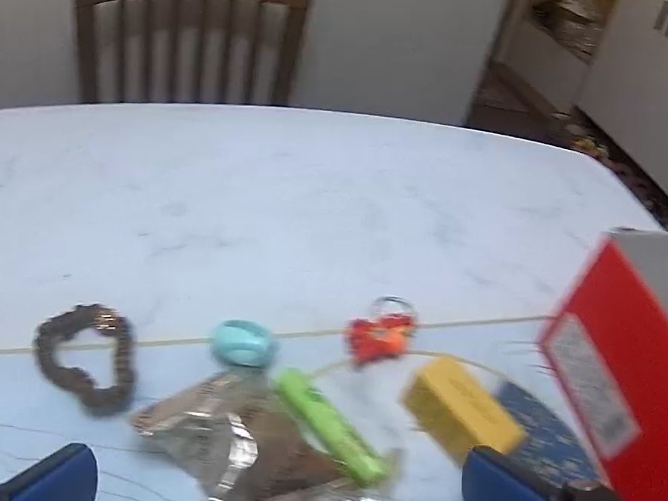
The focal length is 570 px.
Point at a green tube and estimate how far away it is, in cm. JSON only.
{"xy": [335, 432], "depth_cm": 30.5}
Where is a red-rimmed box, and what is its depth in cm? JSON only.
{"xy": [663, 436], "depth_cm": 27.7}
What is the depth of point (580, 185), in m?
0.587
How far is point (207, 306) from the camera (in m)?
0.372
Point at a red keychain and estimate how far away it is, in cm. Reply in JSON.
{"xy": [381, 337], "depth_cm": 35.8}
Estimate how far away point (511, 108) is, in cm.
258.6
